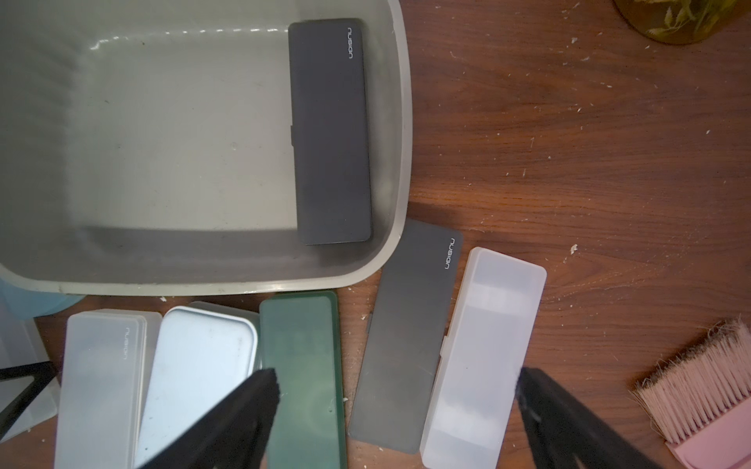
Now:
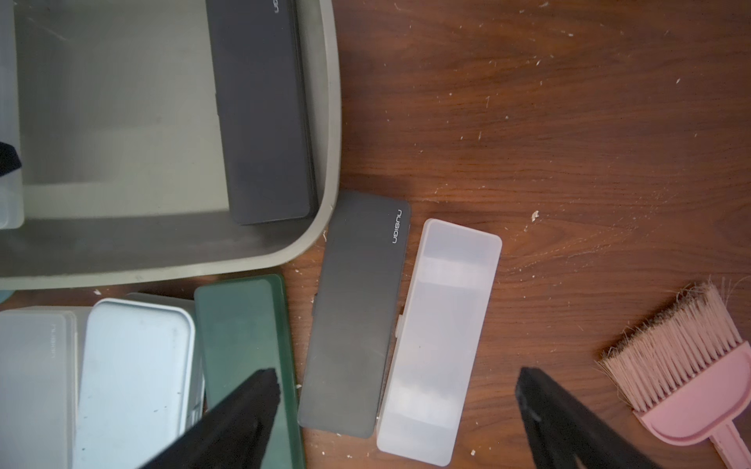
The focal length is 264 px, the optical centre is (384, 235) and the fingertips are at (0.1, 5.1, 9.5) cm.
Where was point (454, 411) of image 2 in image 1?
[496, 432]
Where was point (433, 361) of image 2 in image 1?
[478, 382]
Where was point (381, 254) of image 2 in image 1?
[433, 279]
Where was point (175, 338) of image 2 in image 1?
[240, 347]
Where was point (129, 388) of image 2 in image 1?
[194, 392]
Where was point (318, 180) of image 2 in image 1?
[376, 207]
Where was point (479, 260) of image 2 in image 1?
[523, 289]
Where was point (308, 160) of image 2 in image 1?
[368, 188]
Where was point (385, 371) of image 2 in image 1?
[431, 389]
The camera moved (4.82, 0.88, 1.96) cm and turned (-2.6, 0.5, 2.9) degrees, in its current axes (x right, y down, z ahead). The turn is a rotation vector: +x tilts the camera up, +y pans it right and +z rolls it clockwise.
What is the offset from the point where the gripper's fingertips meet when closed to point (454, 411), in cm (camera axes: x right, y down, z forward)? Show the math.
In image 1: (496, 432)
Lens distortion: small
With the camera's turn undone = (496, 432) rotated by (2.6, -0.5, -2.9) degrees = (499, 408)
Shift in x = 499 - 454 = 45 px
Pixels from centre = 499 - 384 = 115 px
Depth = (focal length · move right - pixels from centre · move ahead) / shift = (264 · 4.82 - 115 · 1.96) / 45 = (1272.48 - 225.4) / 45 = 1047.08 / 45 = 23.3 cm
Right of the camera ≈ 6.2 cm
Down from the camera ≈ 14.5 cm
Offset = (right, down, depth) - fingertips = (6.2, 14.5, 23.3) - (0.1, 5.1, 9.5) = (6.1, 9.4, 13.8) cm
Is that point where the fingertips would close? no
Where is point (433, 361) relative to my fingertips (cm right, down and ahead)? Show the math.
In image 1: (478, 382)
Lens distortion: small
With the camera's turn undone = (478, 382) rotated by (2.6, -0.5, -2.9) degrees = (480, 362)
Shift in x = 480 - 433 = 47 px
Pixels from centre = 480 - 384 = 96 px
Depth = (focal length · move right - pixels from centre · move ahead) / shift = (264 · 4.82 - 96 · 1.96) / 47 = (1272.48 - 188.16) / 47 = 1084.32 / 47 = 23.1 cm
Right of the camera ≈ 4.3 cm
Down from the camera ≈ 10.2 cm
Offset = (right, down, depth) - fingertips = (4.3, 10.2, 23.1) - (0.1, 5.1, 9.5) = (4.2, 5.1, 13.6) cm
Is that point where the fingertips would close? no
